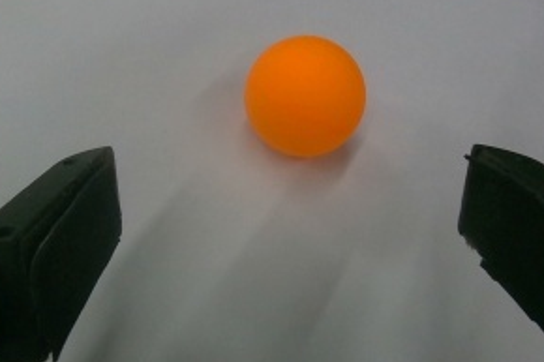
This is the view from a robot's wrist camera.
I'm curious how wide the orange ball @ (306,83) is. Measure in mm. Something like 38 millimeters.
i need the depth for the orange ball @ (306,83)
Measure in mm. Depth: 120 millimeters.
